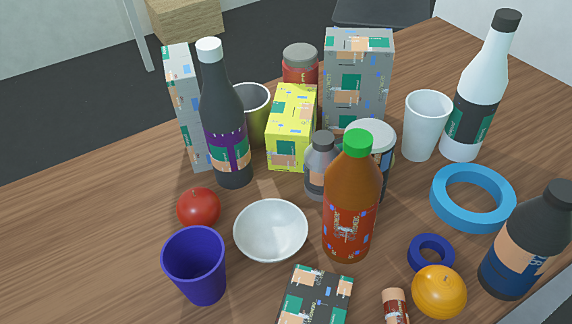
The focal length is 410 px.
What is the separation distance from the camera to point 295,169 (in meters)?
0.634

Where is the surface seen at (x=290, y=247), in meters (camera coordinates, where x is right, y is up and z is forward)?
(0.006, -0.113, 0.539)

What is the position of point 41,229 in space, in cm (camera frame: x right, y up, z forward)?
(-35.1, -9.7, 58.3)

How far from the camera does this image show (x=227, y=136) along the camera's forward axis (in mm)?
540

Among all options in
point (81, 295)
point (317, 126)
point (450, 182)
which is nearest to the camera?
point (81, 295)

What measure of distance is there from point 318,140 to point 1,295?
1.475ft

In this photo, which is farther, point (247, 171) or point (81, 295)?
point (247, 171)

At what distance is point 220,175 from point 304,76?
210 millimetres

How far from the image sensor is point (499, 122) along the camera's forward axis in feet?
2.290

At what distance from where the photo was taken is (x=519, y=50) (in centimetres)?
81.6

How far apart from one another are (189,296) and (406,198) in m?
0.330

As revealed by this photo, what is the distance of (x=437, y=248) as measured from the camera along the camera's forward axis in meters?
0.526

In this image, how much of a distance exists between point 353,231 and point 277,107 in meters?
0.243

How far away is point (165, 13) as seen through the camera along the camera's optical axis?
2.456 meters

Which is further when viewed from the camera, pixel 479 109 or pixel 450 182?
pixel 450 182

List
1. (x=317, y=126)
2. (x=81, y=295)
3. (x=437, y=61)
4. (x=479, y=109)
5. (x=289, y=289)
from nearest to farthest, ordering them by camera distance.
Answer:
1. (x=289, y=289)
2. (x=81, y=295)
3. (x=479, y=109)
4. (x=317, y=126)
5. (x=437, y=61)

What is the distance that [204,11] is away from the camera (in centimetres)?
257.9

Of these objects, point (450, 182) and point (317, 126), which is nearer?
point (450, 182)

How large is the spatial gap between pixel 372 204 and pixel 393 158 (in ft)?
0.604

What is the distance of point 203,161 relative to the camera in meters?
0.632

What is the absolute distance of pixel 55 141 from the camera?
81.11 inches

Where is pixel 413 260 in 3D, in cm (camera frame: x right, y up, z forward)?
(15.9, -12.3, 50.6)

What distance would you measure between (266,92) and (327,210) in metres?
0.263
